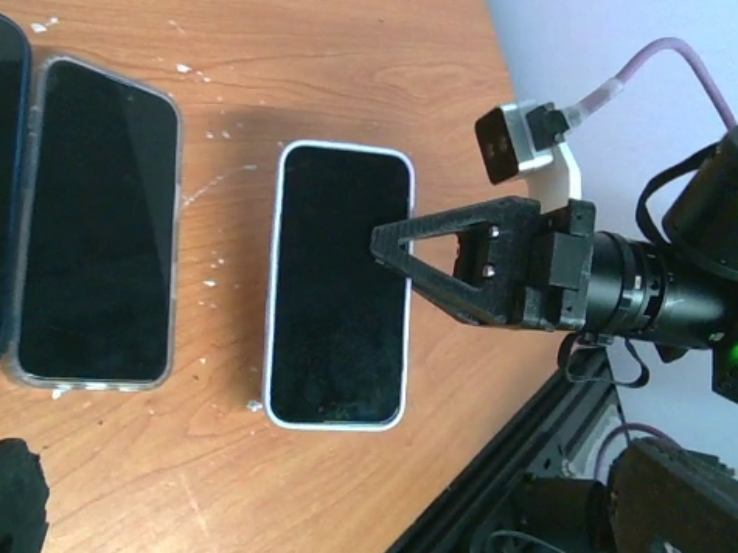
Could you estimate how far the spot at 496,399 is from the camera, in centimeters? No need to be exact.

Approx. 55 centimeters.

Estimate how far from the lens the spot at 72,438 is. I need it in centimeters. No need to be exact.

Approx. 25 centimeters.

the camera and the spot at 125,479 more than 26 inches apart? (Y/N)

N.

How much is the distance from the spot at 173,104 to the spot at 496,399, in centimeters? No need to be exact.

Approx. 38 centimeters.

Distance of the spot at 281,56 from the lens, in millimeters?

Approx. 403 millimeters.

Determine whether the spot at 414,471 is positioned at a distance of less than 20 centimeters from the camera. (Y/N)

N.

